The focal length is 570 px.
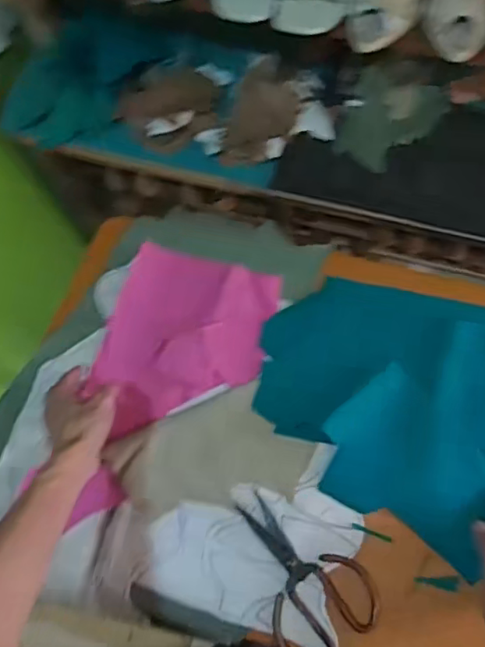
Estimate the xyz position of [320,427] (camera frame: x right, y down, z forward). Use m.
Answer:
(0.098, 0.127, 0.703)

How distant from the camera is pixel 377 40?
2.304 ft

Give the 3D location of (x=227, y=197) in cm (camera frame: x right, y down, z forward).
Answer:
(-2.8, -26.2, 118.4)

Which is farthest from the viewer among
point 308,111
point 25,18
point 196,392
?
point 25,18

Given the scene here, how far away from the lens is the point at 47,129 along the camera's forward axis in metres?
1.00

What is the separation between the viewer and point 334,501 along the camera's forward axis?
0.69 meters

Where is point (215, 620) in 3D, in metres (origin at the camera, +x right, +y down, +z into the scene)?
(-0.027, 0.332, 0.663)

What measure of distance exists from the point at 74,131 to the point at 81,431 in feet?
2.07

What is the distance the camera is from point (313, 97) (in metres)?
0.97

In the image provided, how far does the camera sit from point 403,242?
1.12 metres

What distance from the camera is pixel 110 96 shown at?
103.5 cm

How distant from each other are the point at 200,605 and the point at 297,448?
0.20 m

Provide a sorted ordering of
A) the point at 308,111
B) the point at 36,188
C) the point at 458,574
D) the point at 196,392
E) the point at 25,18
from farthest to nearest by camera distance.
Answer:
the point at 36,188 → the point at 25,18 → the point at 308,111 → the point at 196,392 → the point at 458,574

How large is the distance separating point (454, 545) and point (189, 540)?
12.18 inches

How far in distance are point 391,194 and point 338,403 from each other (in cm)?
80.6

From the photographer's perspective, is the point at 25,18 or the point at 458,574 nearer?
the point at 458,574

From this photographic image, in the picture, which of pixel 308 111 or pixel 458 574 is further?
pixel 308 111

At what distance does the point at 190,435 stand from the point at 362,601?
0.903 ft

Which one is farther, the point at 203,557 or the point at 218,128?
the point at 218,128

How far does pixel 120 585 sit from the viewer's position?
26.62 inches

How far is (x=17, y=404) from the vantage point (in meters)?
0.76

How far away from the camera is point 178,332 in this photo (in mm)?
769

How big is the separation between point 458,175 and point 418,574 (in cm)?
89.0
